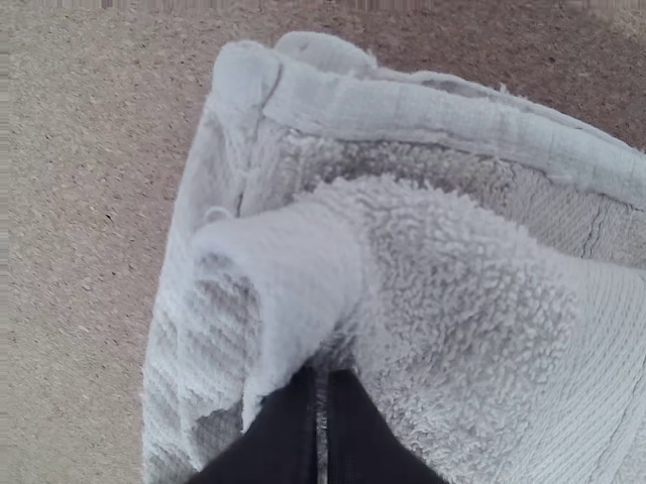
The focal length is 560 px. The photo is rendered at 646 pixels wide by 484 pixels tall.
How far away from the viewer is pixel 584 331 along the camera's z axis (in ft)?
0.38

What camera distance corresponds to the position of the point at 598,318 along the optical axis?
11.7 cm

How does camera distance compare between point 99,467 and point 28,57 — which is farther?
point 99,467

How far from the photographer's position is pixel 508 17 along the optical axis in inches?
4.41

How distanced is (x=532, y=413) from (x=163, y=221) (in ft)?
0.32

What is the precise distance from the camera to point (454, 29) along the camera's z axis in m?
0.11

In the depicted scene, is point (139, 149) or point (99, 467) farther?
point (99, 467)

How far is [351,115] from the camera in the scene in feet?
0.35

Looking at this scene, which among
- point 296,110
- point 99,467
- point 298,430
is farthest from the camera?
point 99,467

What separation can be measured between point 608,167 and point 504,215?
0.03 m

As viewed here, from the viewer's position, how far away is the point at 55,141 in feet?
0.39

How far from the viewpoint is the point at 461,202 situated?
0.11 meters

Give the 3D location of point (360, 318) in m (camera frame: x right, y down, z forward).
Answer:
(0.006, 0.012, 0.105)

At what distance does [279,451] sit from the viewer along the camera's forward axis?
61mm

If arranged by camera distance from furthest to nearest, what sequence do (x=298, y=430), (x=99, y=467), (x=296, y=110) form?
(x=99, y=467) > (x=296, y=110) > (x=298, y=430)

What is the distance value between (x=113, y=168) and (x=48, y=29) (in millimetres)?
43

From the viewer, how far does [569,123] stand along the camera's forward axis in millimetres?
113

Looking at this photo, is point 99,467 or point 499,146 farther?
point 99,467

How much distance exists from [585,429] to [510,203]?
6.5 cm

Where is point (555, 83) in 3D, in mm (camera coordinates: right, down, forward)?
(53, -41, 116)

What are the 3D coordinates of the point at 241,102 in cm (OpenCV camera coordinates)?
(-1.8, -3.0, 10.6)

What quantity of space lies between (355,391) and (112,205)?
0.252 feet
